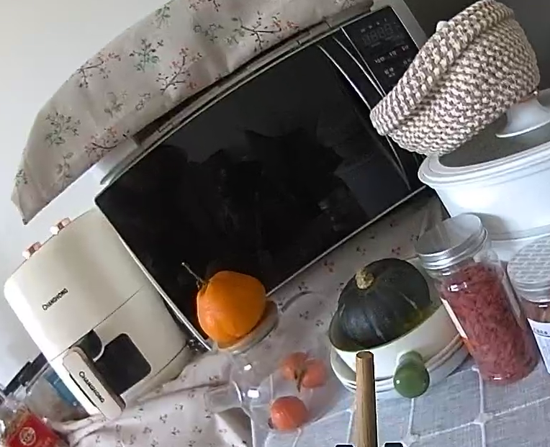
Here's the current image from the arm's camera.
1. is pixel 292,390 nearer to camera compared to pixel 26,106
Yes
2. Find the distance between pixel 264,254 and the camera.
564 millimetres
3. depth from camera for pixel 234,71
539 millimetres
